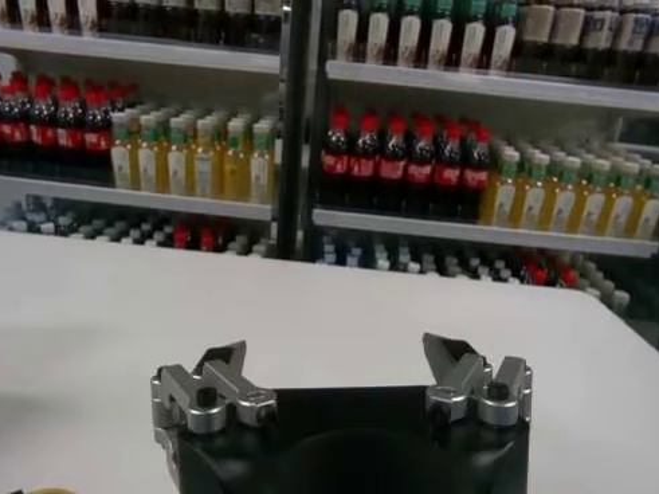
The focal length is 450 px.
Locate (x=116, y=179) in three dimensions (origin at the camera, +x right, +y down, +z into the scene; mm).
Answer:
(-554, -176, 1150)

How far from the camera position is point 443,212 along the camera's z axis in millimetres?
1146

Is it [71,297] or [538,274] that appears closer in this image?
[71,297]

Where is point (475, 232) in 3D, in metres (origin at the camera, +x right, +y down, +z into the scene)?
(0.366, -0.035, 1.118)

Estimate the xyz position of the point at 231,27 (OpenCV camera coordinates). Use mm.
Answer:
(-234, -523, 1061)

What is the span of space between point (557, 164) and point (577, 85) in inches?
7.21

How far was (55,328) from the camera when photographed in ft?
1.461

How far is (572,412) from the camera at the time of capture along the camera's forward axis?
40.4 centimetres

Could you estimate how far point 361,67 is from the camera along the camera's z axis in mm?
1013

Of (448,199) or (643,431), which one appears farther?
(448,199)

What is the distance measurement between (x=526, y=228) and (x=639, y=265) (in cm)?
35.5

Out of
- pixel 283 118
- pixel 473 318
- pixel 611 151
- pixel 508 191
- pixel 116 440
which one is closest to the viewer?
pixel 116 440

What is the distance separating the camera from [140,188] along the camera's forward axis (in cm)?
116.2

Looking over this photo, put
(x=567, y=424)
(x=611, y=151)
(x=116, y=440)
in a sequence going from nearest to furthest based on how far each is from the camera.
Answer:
(x=116, y=440) < (x=567, y=424) < (x=611, y=151)

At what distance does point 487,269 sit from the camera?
1.245 metres

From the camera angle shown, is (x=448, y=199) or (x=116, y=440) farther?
(x=448, y=199)

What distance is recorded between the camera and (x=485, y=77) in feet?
3.334

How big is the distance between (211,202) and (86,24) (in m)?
0.507

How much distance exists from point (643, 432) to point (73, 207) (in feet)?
4.805

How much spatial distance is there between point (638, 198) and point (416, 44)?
0.661m

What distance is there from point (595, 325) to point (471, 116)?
0.932 meters

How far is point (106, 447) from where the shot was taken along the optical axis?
0.316 metres

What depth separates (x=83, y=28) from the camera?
1.067 m
